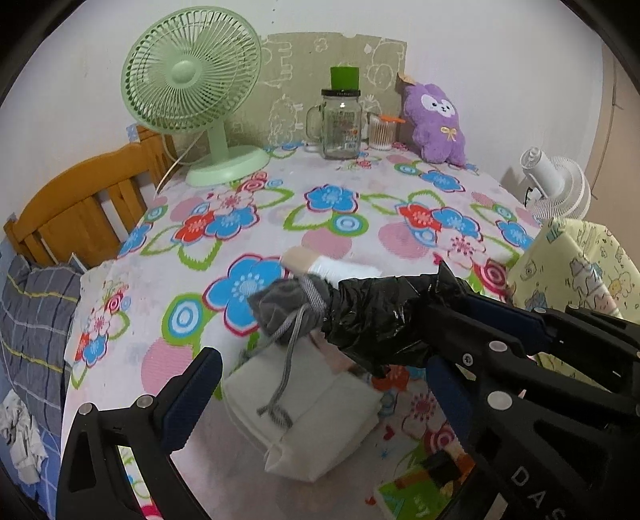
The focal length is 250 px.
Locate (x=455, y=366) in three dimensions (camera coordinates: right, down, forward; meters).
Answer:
(0.051, 0.033, 0.081)

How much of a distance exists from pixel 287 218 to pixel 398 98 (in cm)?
46.0

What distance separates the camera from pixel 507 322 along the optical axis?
0.292ft

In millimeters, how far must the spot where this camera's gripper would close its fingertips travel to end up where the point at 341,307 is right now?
25

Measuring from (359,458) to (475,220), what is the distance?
1.078ft

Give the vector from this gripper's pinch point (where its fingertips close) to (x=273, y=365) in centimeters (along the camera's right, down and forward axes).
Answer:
(-3.1, 2.1, 1.9)

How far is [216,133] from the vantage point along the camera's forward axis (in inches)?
14.40

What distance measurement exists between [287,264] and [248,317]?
6.2cm

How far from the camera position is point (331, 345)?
0.561ft

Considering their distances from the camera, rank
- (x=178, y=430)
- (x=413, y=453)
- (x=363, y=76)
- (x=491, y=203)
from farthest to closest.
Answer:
(x=363, y=76) → (x=491, y=203) → (x=413, y=453) → (x=178, y=430)

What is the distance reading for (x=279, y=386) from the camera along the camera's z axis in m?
0.14

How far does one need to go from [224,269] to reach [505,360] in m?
0.24

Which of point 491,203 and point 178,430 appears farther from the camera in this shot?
point 491,203

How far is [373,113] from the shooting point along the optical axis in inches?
18.89

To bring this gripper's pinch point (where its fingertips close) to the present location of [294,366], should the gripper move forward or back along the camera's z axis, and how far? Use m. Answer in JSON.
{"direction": "forward", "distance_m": 0.019}

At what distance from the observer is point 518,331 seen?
84mm

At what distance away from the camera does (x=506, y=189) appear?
682 mm

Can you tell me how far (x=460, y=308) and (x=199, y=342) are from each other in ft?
0.63

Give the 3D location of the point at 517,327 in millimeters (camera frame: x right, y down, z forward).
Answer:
(88, 22, 84)

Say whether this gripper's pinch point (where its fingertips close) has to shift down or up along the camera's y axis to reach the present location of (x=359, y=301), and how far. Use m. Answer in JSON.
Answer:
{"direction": "up", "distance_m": 0.024}

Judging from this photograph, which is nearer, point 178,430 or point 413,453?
point 178,430

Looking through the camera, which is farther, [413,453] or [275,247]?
[275,247]

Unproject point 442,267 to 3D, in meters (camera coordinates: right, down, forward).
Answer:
(0.060, -0.006, 0.113)

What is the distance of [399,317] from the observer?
10.8cm

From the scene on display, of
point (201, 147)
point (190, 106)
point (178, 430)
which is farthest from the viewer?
point (201, 147)

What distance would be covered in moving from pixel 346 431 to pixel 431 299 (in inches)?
3.43

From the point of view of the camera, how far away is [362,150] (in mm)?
480
